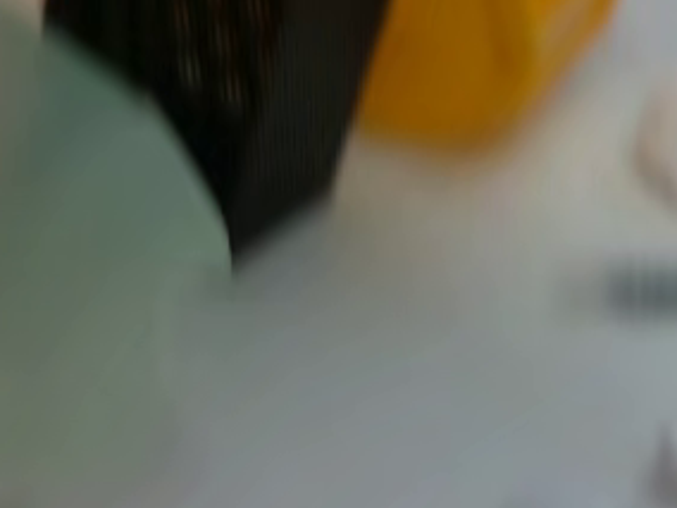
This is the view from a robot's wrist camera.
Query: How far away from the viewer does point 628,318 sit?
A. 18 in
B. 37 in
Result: A
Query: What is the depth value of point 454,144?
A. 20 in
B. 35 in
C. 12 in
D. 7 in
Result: A
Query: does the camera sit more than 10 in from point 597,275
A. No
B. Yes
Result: B
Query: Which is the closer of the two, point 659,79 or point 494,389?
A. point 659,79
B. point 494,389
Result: B
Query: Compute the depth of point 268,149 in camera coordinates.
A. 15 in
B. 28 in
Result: A
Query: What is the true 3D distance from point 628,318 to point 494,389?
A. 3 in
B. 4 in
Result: A
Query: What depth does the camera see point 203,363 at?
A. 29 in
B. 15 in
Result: B
